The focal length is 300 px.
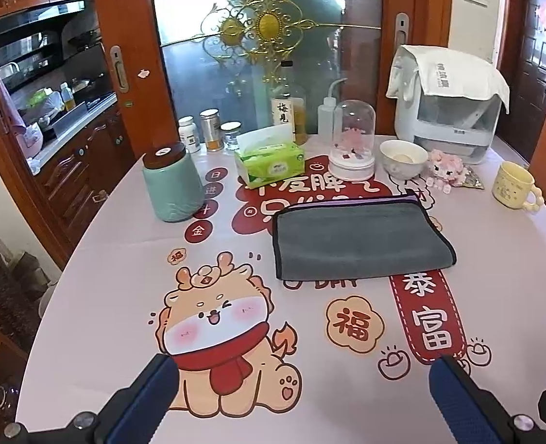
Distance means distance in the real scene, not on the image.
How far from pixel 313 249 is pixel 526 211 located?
0.547m

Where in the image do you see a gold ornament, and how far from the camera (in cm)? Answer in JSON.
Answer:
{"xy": [265, 24], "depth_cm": 66.9}

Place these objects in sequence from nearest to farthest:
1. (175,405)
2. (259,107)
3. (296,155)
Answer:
(175,405)
(296,155)
(259,107)

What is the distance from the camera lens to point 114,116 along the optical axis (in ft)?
5.803

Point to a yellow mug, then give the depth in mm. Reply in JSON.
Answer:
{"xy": [514, 185], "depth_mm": 500}

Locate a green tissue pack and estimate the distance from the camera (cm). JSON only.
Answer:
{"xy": [271, 159], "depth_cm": 61.4}

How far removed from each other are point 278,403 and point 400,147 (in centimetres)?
59.6

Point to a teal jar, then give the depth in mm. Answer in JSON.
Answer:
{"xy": [172, 184], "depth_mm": 531}

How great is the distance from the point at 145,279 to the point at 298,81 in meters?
0.633

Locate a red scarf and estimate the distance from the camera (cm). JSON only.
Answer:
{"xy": [230, 353], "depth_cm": 36.1}

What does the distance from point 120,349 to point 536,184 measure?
8.661ft

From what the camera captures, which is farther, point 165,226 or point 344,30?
point 344,30

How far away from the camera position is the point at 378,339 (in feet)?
1.158

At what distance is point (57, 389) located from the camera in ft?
1.061

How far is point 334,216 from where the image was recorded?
53.3 centimetres

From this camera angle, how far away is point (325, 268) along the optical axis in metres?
0.435

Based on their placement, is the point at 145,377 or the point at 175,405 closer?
the point at 145,377

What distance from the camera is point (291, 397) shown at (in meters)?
0.308

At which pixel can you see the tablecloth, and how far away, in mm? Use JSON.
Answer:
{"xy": [520, 293], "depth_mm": 368}

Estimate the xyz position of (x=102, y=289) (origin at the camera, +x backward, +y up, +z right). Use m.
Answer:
(-0.471, -0.109, -0.314)

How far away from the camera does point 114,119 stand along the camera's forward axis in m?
1.763

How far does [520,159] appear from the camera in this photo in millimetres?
2195

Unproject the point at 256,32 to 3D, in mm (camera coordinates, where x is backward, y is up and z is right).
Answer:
(-693, 518, -57)
